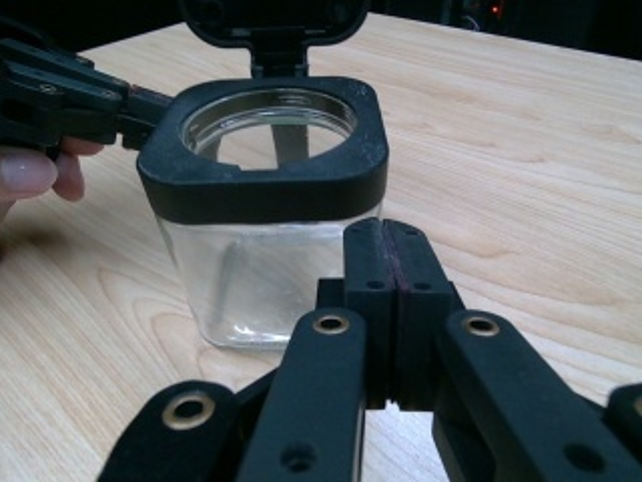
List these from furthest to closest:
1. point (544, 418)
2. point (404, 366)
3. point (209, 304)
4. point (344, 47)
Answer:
point (344, 47), point (209, 304), point (404, 366), point (544, 418)

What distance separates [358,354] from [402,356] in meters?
0.02

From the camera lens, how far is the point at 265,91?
0.521 feet

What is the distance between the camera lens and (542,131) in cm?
29.8

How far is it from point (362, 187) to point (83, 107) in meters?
0.12

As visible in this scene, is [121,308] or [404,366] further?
[121,308]

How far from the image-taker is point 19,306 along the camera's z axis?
19.6cm

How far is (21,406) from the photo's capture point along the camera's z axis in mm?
159

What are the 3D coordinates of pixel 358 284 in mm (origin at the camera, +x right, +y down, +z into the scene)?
(7, 8, 80)

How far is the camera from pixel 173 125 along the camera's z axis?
0.14m

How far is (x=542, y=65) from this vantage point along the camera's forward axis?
39.3 cm

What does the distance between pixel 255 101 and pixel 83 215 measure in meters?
0.14

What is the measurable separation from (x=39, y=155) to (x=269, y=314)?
0.390 ft

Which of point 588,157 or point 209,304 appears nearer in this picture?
point 209,304

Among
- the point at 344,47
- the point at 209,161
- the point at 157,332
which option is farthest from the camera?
the point at 344,47

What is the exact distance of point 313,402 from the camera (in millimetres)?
55

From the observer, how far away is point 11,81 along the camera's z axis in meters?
0.15

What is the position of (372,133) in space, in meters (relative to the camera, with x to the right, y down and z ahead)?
(0.016, -0.033, 0.131)

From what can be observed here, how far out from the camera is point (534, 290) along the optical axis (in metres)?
0.19

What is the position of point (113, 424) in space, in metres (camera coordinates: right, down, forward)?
(-0.072, 0.064, 0.152)

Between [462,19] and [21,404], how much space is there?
1.97 metres

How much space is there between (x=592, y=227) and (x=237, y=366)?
0.621 feet

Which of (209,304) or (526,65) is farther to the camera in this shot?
(526,65)
